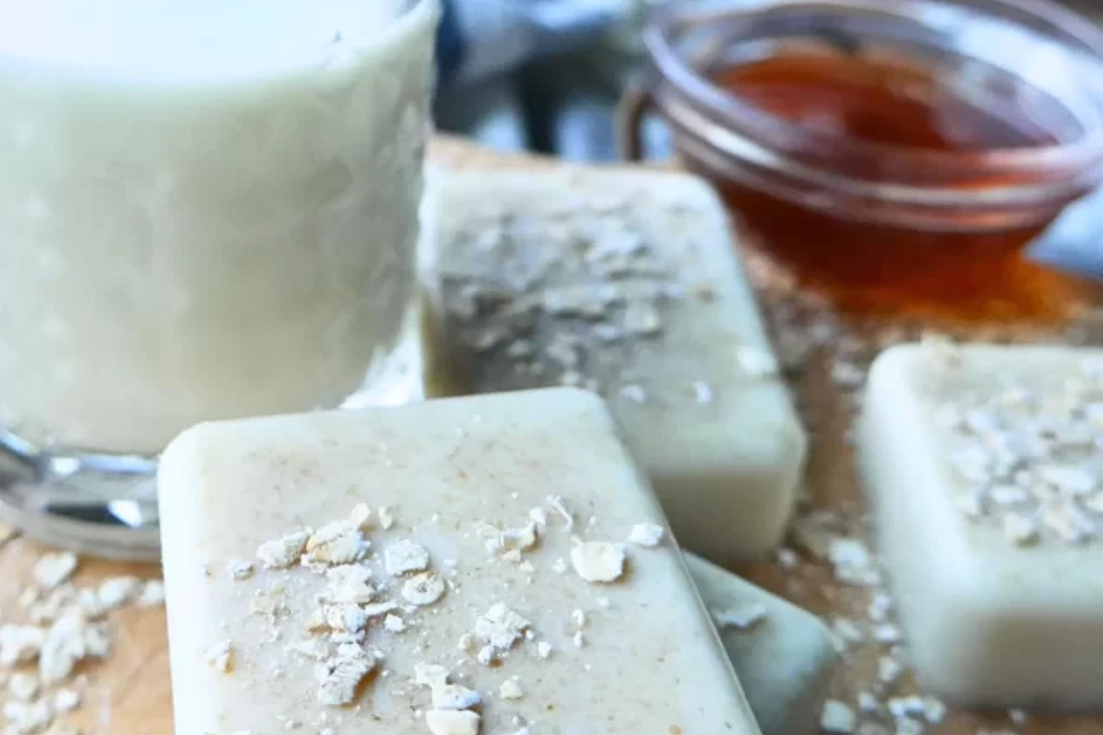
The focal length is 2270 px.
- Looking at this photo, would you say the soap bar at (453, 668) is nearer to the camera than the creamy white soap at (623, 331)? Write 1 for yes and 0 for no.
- 1
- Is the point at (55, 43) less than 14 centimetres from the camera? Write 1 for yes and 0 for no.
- 0
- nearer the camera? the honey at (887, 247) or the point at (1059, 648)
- That's the point at (1059, 648).
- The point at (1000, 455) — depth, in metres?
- Roughly 0.293 metres from the viewpoint.
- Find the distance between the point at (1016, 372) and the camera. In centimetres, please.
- Roughly 30.8 centimetres.
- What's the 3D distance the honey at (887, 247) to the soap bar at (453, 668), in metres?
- Best guess: 0.138 metres.
